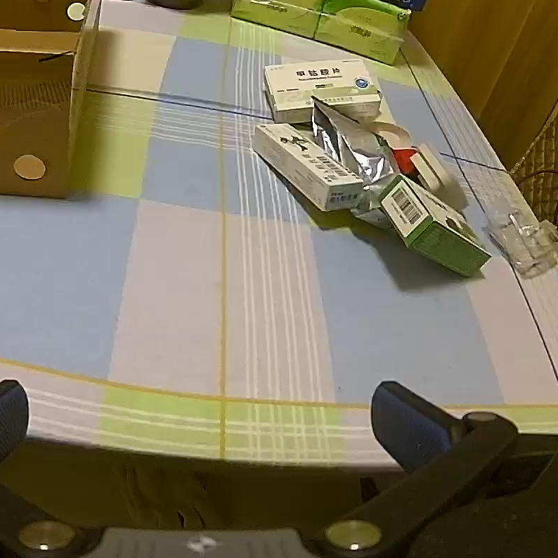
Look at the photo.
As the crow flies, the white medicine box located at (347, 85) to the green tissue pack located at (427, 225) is 10.0 inches.
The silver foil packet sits 19.1 inches from the camera.
